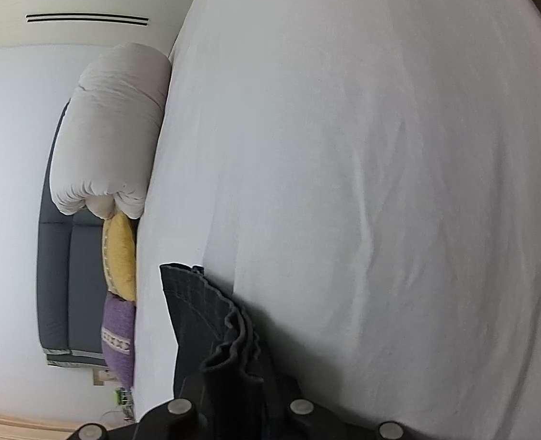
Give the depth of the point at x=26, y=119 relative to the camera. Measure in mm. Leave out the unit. 1605
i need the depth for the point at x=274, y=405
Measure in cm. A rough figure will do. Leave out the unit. 7
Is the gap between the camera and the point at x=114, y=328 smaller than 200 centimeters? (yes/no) Yes
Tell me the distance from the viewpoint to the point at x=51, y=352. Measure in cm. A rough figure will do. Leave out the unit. 152
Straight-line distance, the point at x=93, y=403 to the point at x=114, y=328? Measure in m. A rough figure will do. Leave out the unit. 1.23
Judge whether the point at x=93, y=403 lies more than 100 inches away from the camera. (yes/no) No
